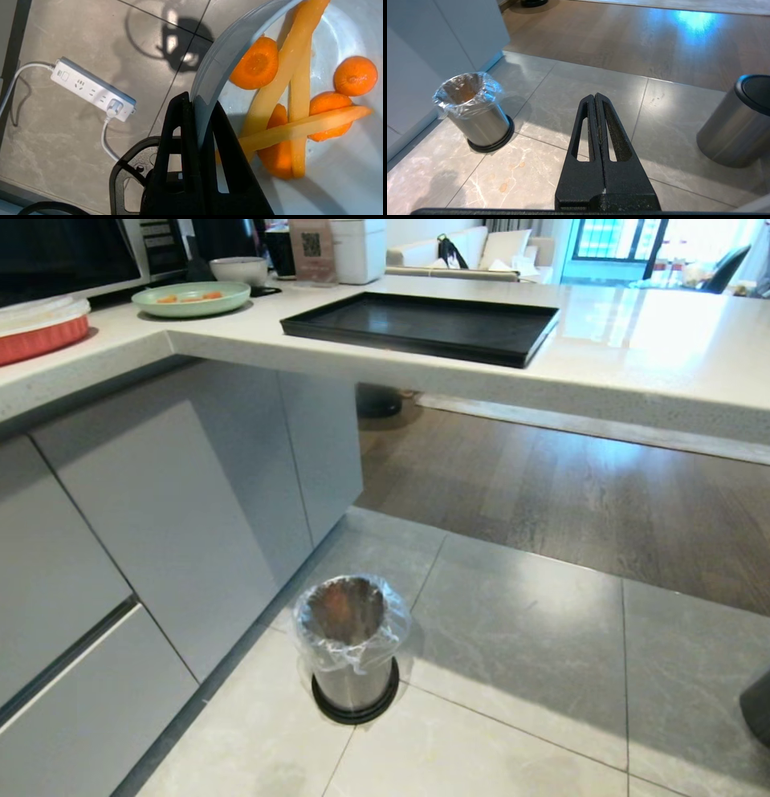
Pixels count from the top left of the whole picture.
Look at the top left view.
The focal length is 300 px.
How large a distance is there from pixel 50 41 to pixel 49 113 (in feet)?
0.625

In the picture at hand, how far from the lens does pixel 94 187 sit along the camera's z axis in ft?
2.779

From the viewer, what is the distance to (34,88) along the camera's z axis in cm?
73.1

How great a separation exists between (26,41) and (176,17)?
36.7 cm

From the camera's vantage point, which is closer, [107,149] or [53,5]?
[53,5]

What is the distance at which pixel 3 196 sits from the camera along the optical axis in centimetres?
85.7

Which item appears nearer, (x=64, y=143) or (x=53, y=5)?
(x=53, y=5)

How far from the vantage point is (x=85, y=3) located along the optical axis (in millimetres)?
664

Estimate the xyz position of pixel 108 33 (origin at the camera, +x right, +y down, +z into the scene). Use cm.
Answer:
(-19.7, -17.4, 68.9)

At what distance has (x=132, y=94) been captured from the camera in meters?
0.743

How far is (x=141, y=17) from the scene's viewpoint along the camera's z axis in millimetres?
679

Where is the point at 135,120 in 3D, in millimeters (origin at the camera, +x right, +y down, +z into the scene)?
(-148, 36, 771)

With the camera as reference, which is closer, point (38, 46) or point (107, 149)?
point (38, 46)

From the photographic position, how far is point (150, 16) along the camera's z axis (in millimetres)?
679

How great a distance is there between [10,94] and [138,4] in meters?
0.412

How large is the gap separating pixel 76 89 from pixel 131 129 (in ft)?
0.578

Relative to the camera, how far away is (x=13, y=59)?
0.702 m
